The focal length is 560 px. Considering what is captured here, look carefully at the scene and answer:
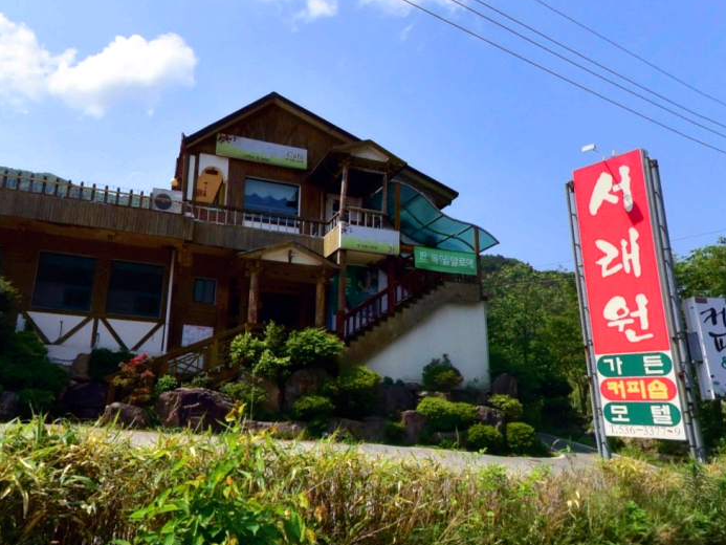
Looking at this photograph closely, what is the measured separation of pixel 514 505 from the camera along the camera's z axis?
443cm

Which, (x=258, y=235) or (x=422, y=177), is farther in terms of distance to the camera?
(x=422, y=177)

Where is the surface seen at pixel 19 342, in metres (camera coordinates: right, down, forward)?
(-7.53, 1.53, 12.12)

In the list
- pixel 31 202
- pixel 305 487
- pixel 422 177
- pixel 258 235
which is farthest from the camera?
pixel 422 177

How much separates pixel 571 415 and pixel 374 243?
1020cm

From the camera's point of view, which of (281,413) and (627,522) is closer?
(627,522)

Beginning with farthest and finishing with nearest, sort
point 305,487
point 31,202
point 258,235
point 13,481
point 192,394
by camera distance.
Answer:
point 258,235
point 31,202
point 192,394
point 305,487
point 13,481

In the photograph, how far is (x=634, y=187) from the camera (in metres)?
7.81

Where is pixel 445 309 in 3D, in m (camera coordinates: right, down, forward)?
(2.34, 1.06, 16.03)

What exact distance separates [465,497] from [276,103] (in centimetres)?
1659

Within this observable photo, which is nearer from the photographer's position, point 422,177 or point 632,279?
point 632,279

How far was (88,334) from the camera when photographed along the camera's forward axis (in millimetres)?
14675

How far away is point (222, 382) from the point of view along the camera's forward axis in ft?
42.0

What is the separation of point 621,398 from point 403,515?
476 cm

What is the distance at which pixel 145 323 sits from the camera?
50.1ft

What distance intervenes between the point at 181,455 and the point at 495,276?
114ft

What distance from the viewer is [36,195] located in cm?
1327

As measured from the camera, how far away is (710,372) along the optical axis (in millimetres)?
7403

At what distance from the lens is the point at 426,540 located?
3.93m

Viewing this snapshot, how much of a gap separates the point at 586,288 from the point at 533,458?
5137mm

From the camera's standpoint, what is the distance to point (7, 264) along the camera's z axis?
47.0 feet

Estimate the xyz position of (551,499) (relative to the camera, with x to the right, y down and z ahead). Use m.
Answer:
(1.58, 1.90, 4.71)

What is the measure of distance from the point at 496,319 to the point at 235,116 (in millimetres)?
14753
